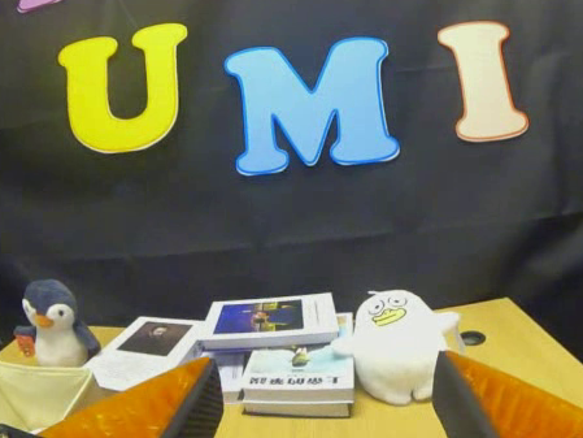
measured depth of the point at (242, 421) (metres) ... 0.57
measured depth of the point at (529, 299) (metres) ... 0.89
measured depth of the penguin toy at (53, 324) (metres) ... 0.64
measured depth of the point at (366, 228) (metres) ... 0.95
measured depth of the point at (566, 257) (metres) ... 0.85
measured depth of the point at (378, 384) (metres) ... 0.58
